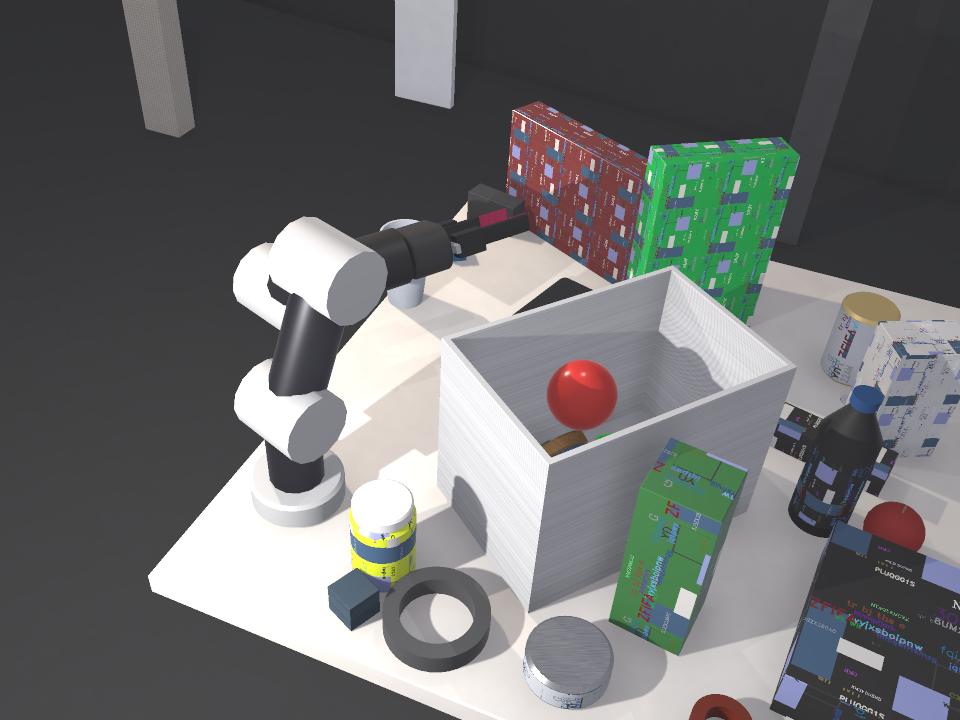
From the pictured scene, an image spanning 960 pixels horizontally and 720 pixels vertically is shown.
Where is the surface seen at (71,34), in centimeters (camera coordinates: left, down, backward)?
(173.2, -138.0, -404.3)

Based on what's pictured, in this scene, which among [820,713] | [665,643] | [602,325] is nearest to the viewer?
[820,713]

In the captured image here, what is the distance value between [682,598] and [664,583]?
0.071ft

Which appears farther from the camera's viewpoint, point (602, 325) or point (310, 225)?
point (602, 325)

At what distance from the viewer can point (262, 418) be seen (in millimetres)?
972

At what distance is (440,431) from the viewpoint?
1.05 metres

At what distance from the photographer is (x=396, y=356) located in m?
1.28

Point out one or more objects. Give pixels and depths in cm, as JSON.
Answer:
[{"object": "box", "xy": [913, 381], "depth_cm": 110.0}]

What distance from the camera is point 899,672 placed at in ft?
2.89

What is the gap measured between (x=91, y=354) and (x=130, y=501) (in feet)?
1.79

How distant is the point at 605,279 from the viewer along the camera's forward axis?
1.45 m

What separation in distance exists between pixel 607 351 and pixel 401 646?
0.41 metres

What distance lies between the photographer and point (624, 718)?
896 mm

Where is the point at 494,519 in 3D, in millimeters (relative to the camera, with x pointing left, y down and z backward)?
(-15, 165, -985)

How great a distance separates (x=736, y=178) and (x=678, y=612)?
56.4 centimetres

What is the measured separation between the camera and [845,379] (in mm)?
1278

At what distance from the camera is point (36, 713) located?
170.9 centimetres

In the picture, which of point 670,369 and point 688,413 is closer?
point 688,413
